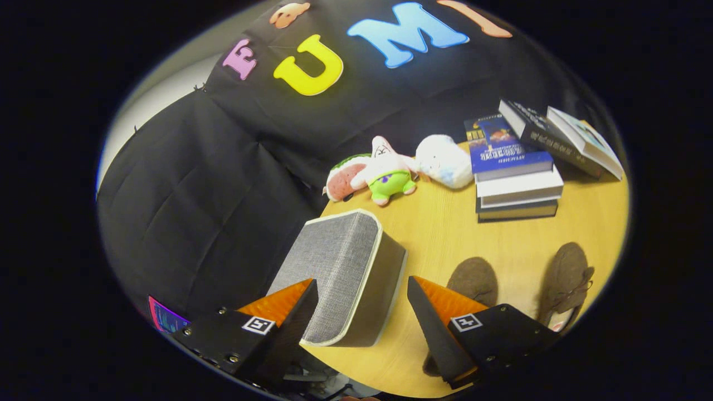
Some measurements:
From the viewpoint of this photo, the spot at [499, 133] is 11 in away.
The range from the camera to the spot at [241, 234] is 33 in.
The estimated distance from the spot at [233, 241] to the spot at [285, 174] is 23 in.
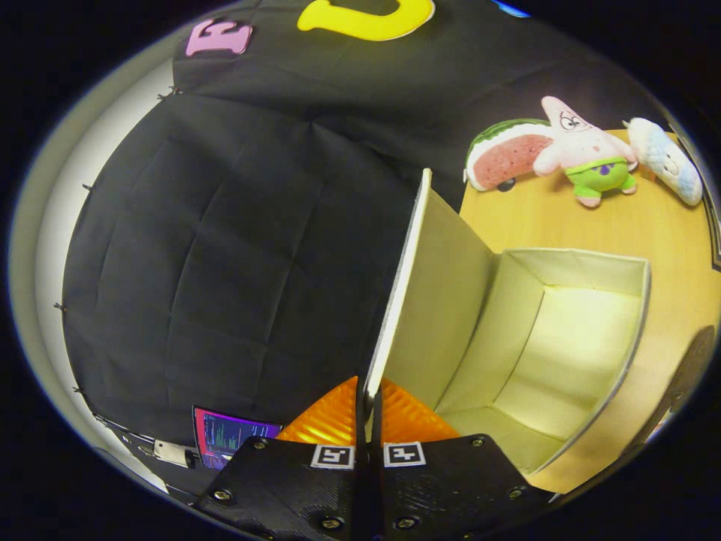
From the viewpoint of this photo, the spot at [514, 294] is 11 in away.
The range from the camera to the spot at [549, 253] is 9 in.
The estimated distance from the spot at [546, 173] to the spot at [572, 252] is 9 in.
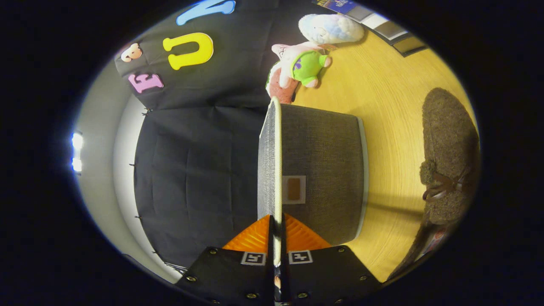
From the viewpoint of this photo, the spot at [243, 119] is 41 in away.
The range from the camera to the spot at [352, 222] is 7 in.
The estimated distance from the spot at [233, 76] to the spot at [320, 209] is 34 in.
